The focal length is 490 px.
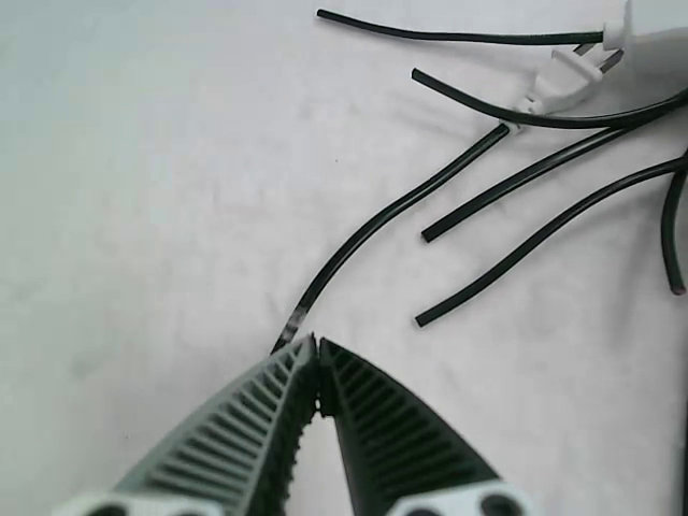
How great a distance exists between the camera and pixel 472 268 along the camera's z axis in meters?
0.159

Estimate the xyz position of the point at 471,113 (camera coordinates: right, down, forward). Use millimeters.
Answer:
(50, -50, 176)

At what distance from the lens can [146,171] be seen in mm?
191

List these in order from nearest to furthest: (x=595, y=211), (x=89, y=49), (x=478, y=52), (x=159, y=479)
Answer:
(x=159, y=479)
(x=595, y=211)
(x=478, y=52)
(x=89, y=49)

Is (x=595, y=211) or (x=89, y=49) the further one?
(x=89, y=49)

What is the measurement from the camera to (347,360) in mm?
109

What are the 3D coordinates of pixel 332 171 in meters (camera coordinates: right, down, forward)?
(0.000, -0.029, 0.178)

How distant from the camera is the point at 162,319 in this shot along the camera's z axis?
0.169 m

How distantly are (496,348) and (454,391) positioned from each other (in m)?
0.018

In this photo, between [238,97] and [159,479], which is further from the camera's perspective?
[238,97]

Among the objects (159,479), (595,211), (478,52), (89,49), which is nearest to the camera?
(159,479)

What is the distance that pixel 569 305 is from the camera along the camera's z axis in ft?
0.494

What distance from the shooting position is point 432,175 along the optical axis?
0.562 ft

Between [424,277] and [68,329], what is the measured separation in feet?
0.413

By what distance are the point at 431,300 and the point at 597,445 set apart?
61 millimetres

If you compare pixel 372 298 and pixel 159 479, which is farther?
pixel 372 298

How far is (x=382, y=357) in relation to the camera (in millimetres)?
154

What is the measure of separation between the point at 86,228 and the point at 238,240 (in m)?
0.061

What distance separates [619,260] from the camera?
152 millimetres

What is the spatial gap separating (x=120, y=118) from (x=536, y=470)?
0.195 m

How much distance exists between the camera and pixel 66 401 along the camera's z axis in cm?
16.6

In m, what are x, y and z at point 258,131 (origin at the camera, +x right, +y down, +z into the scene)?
(-0.029, -0.046, 0.188)

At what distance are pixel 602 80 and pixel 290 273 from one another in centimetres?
12.9
